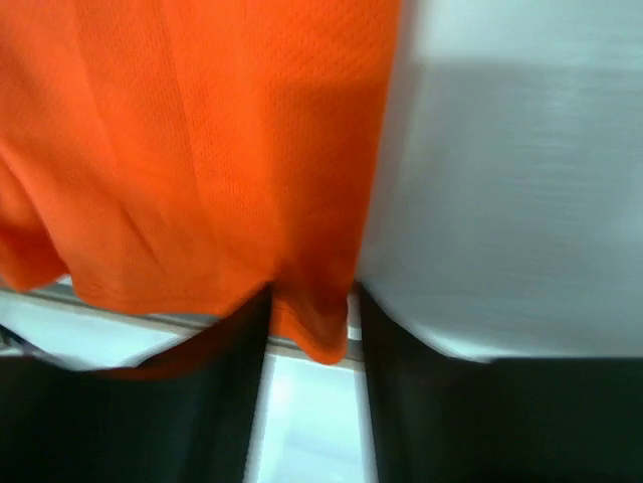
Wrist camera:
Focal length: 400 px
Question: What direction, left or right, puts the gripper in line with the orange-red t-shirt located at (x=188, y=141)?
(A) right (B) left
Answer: B

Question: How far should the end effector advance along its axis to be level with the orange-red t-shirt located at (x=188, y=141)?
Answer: 14 mm

